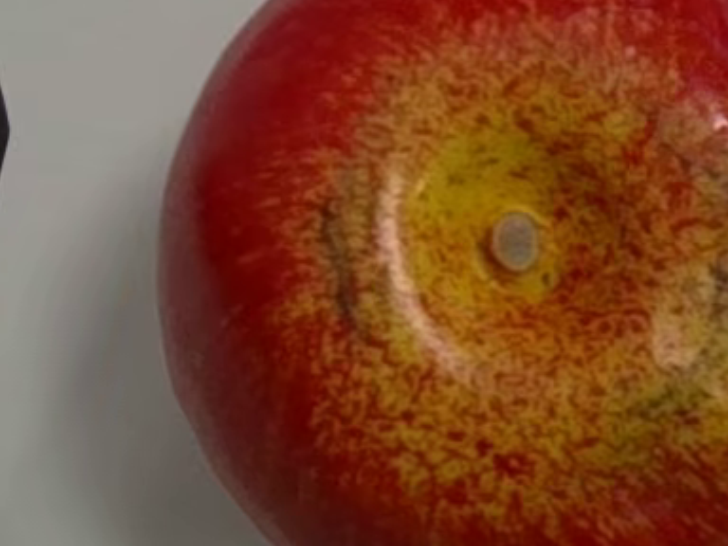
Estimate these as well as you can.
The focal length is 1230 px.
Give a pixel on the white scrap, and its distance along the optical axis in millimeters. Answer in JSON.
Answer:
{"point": null, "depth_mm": null}
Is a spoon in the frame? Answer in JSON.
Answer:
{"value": false}
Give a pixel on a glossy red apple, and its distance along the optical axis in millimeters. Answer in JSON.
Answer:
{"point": [529, 272], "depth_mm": 102}
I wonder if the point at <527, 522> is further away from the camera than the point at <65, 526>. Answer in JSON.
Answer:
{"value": false}
